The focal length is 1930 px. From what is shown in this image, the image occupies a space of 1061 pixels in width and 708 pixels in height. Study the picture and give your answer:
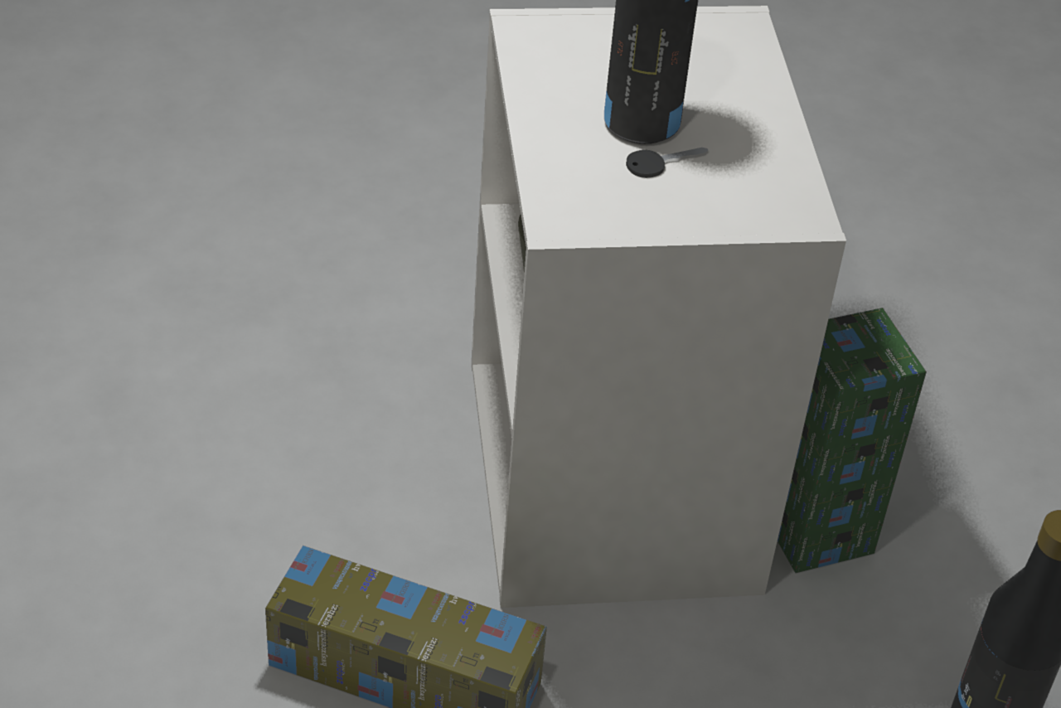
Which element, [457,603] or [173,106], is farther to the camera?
[173,106]

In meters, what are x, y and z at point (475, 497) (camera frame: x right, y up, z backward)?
(-0.044, -0.115, -1.557)

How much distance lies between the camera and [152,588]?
57.96 inches

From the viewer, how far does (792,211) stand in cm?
126.5

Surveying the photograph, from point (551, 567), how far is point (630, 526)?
0.234 feet

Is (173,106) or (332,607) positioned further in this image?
(173,106)

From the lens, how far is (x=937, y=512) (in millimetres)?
1575

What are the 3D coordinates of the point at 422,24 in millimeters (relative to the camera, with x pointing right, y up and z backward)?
(-113, 345, -2020)

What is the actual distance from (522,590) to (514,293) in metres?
0.23

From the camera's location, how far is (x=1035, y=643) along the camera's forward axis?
130.4 cm

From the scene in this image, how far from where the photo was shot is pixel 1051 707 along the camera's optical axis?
1442 mm

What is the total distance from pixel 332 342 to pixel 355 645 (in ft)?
1.24

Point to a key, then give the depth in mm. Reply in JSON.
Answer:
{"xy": [656, 162], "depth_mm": 1288}

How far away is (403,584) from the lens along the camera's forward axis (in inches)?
55.13

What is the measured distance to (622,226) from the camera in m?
1.24

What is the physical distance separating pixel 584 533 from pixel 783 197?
1.011 feet

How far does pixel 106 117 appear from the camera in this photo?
1.88 m
